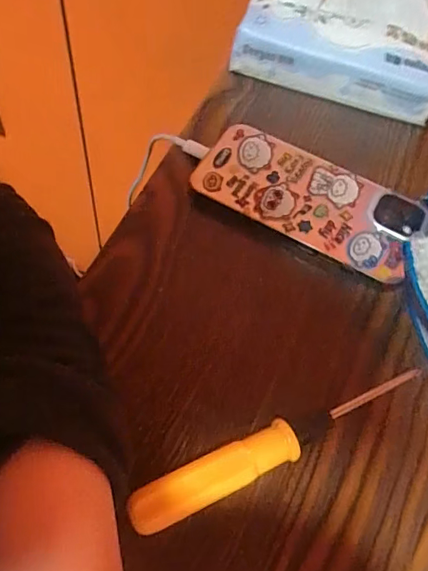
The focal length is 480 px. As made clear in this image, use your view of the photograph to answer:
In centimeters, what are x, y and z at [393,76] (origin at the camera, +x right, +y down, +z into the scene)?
(12.0, -14.0, 32.9)

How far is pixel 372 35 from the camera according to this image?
32.9cm

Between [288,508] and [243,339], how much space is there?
87 millimetres

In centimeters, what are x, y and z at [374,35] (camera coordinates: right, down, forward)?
(10.7, -16.7, 32.9)

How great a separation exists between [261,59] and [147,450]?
274 millimetres

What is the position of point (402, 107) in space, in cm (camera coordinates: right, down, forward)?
(13.1, -12.4, 34.2)

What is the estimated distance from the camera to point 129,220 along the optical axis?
0.288 m

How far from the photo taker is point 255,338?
26.5 centimetres

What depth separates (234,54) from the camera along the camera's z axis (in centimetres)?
34.0

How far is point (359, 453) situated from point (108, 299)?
153 mm

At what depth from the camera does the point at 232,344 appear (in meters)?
0.263

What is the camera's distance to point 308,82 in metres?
0.350

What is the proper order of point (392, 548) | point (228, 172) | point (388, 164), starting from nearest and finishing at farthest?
point (392, 548)
point (228, 172)
point (388, 164)

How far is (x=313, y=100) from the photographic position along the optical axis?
0.358 m

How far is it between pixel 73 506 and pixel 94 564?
1.7 cm

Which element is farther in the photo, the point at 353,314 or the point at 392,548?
the point at 353,314

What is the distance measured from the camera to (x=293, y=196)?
0.303 meters

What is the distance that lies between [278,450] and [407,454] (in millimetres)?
70

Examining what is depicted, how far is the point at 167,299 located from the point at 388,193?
15.9 centimetres

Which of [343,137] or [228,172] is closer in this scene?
[228,172]

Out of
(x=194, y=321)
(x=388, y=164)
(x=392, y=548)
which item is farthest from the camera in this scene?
(x=388, y=164)

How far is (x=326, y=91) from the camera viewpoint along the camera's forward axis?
1.146ft

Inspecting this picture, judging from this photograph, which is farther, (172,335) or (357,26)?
(357,26)
